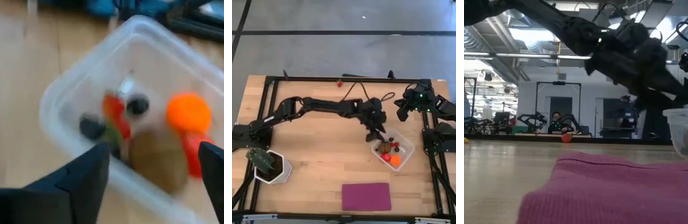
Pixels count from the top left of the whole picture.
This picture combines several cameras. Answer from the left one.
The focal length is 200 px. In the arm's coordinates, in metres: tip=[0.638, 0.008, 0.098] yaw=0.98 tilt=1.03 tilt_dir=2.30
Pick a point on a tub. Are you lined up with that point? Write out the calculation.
Tub: pixel (58, 99)
Where the gripper would land, going straight down: (128, 172)
Offset right in the picture: about -0.055 m
Offset up in the picture: about 0.035 m
Picture right, in the arm's axes = (cos(yaw), sin(yaw)) = (cos(0.98), sin(0.98)) = (0.557, 0.830)
Picture up, in the arm's axes = (-sin(yaw), cos(yaw)) = (-0.830, 0.557)
Move = offset right * picture right + offset up * picture up = -0.055 * (0.557, 0.830) + 0.035 * (-0.830, 0.557) = (-0.060, -0.026) m
Goal = tip + move = (0.638, 0.008) + (-0.060, -0.026) = (0.578, -0.018) m
Distance to move = sqrt((-0.060)^2 + (-0.026)^2) = 0.065 m
Lined up (within 0.02 m)? 0.065 >= 0.02, so no
